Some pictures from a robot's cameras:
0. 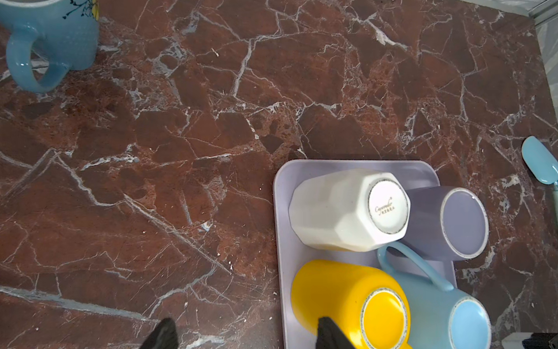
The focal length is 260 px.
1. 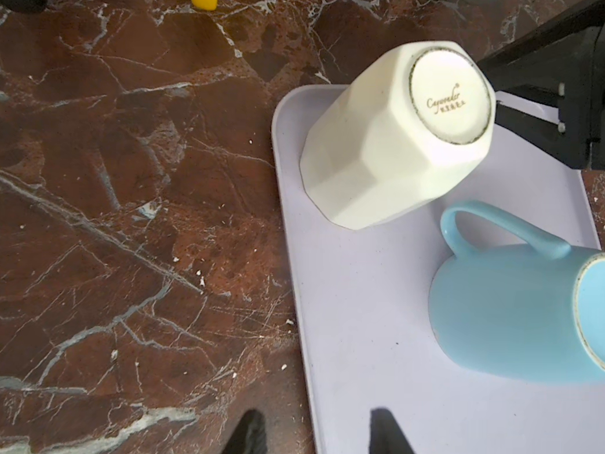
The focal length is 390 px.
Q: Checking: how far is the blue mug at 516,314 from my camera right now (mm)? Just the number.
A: 216
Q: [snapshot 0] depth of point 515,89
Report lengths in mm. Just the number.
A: 579
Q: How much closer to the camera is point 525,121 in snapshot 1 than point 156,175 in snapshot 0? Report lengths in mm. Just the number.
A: 52
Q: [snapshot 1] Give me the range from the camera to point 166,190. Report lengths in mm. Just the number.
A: 249
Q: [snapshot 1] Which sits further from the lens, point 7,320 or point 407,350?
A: point 407,350
